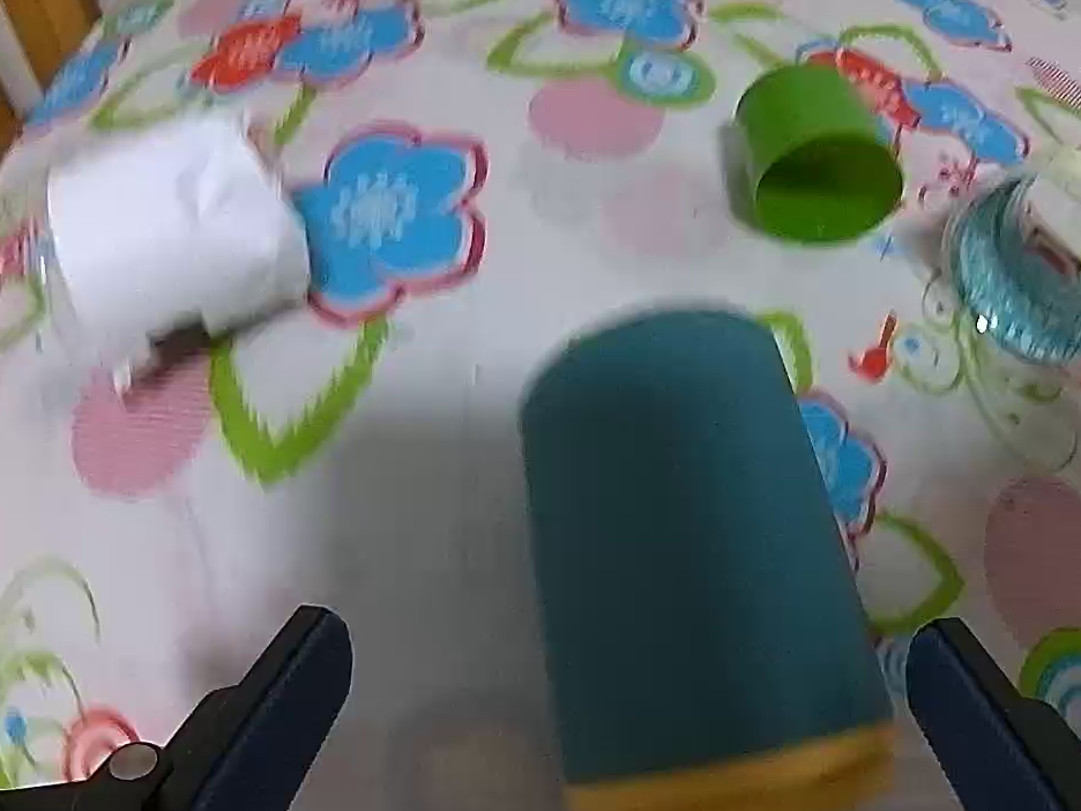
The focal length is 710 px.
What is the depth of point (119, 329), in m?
0.15
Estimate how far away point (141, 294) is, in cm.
15.3
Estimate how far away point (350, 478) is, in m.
0.18
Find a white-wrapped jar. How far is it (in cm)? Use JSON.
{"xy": [171, 238], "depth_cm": 15.3}
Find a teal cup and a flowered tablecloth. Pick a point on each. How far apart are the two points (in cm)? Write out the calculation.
Teal cup: at (692, 535), depth ≈ 12.7 cm
Flowered tablecloth: at (432, 485), depth ≈ 18.6 cm
Gap across the image ≈ 6.4 cm
Depth gap = 18.6 - 12.7 = 5.9 cm
Straight-line distance = √(gap across the image² + depth gap²) = √(6.4² + 5.9²) = 8.7 cm
